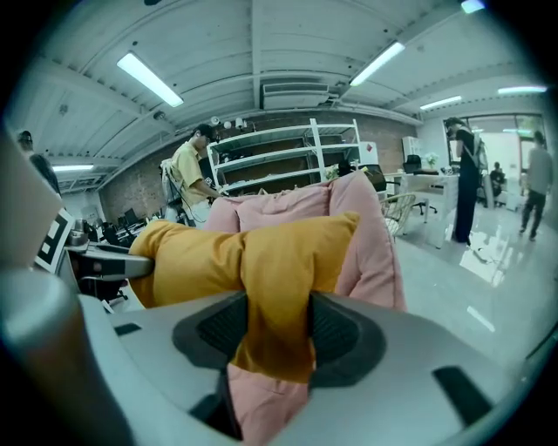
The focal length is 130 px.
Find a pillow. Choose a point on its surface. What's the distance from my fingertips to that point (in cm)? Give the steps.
Where the fingertips would meet: pixel (272, 287), depth ~ 10.7 cm
Pillow: pixel (262, 211), depth ~ 48.9 cm
Forward = object depth - fingertip depth = 48.9 - 10.7 = 38.2 cm
Right of the fingertips ~ -6.0 cm
Down from the fingertips ~ -10.7 cm
Distance = sqrt(forward**2 + right**2 + down**2) = sqrt(38.2**2 + (-6.0)**2 + (-10.7)**2) = 40.1 cm
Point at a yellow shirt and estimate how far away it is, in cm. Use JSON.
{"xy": [185, 167], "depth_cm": 86.0}
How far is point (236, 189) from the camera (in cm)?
243.1
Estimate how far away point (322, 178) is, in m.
2.363
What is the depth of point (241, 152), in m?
2.534
